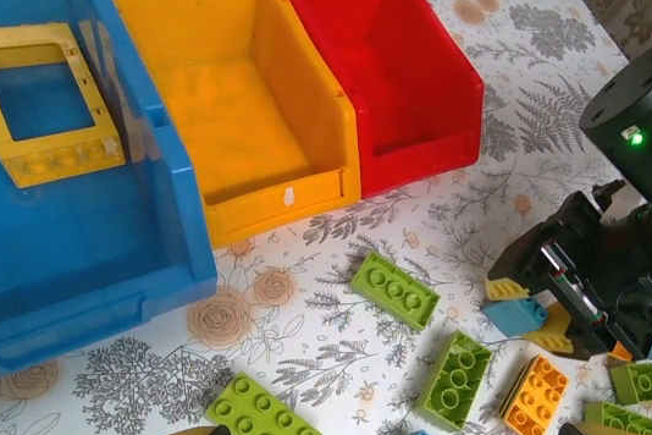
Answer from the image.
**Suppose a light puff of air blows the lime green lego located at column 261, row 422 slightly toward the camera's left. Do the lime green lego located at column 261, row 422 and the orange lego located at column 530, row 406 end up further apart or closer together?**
further apart

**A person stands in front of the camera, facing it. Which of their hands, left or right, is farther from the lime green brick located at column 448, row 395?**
right

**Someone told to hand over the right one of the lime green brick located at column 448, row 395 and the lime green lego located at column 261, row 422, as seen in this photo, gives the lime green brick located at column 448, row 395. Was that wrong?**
no

